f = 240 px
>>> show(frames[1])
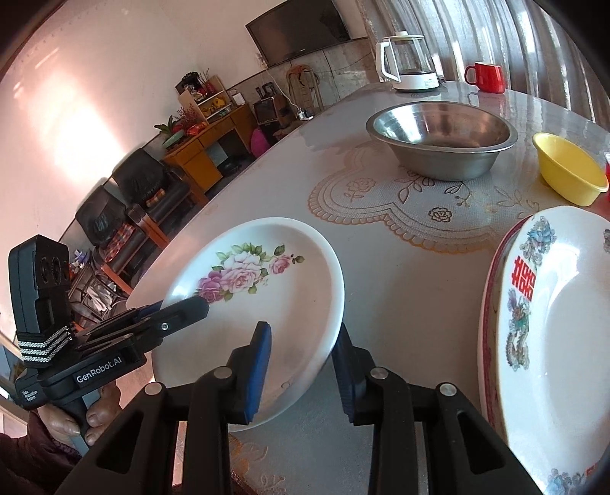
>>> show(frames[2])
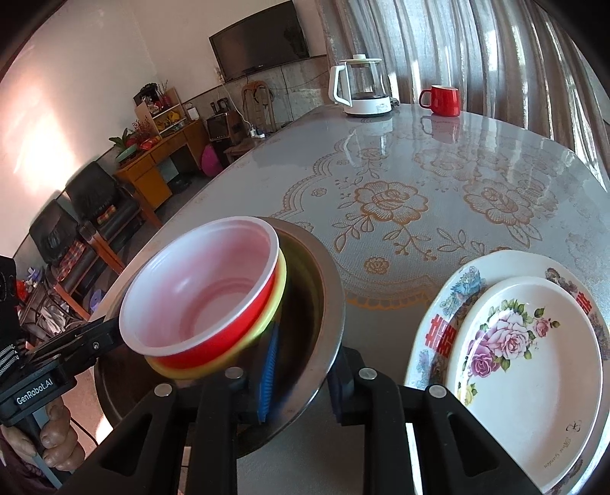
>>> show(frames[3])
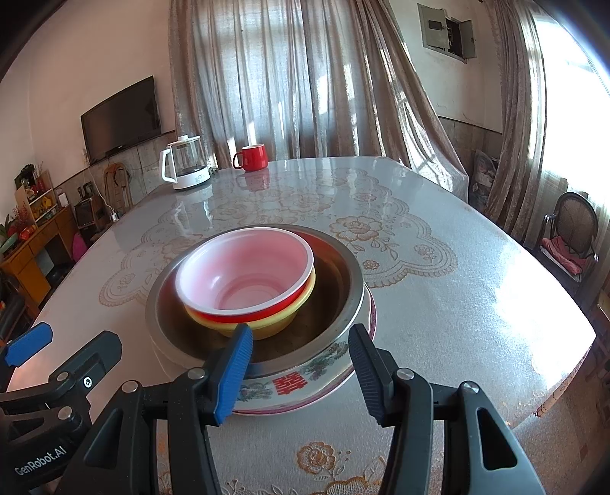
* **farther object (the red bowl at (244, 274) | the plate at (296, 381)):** The red bowl.
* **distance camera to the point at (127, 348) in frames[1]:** 99 mm.
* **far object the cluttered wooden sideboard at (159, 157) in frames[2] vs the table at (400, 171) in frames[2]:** The cluttered wooden sideboard.
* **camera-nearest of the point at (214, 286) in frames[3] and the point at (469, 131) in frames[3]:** The point at (214, 286) in frames[3].
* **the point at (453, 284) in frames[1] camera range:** 136 mm.
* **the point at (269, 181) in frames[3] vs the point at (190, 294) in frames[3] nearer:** The point at (190, 294) in frames[3].
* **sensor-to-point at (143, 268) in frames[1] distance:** 2220 mm.
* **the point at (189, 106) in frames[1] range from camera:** 2176 mm.
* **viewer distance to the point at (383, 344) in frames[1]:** 133 mm.
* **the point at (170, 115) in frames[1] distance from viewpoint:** 2168 mm.
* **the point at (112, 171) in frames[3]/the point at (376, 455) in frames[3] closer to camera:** The point at (376, 455) in frames[3].
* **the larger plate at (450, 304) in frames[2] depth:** 118 mm.
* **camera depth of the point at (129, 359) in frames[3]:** 193 mm.
